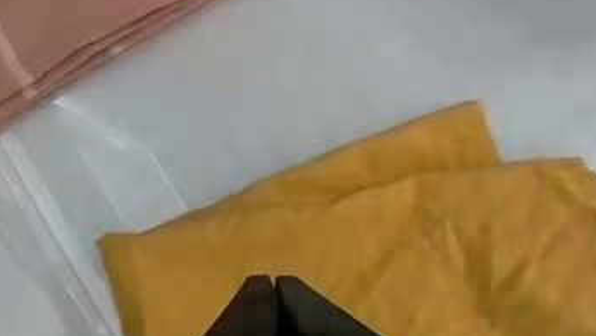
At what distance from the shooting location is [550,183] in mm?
290

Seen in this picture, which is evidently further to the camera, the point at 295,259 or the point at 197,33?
the point at 197,33

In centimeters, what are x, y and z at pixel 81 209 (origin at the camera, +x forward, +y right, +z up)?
(28.1, -11.4, -2.1)

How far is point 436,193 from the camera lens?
28.5 centimetres

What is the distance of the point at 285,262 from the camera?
0.885 feet

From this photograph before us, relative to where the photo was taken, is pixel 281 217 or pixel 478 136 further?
pixel 478 136

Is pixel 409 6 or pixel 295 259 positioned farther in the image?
pixel 409 6

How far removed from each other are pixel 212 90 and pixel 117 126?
2.18 inches

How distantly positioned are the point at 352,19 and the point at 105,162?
0.523 ft

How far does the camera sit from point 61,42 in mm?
296

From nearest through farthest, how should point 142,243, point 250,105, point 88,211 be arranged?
1. point 142,243
2. point 88,211
3. point 250,105

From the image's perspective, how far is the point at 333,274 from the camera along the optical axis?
0.273m

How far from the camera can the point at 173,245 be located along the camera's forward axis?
0.257 meters

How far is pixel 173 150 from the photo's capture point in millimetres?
295

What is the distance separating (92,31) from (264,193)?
0.132 meters

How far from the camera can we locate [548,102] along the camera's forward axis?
12.67 inches

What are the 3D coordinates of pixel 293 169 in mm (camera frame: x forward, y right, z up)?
(284, -3, -1)

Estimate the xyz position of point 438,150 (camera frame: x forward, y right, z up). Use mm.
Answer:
(299, 71, 8)

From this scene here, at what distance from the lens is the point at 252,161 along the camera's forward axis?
0.297m

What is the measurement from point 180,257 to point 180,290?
0.015 m

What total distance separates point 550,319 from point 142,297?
19.0 cm

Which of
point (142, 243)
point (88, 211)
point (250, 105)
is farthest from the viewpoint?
point (250, 105)

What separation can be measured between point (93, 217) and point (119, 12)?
4.51 inches
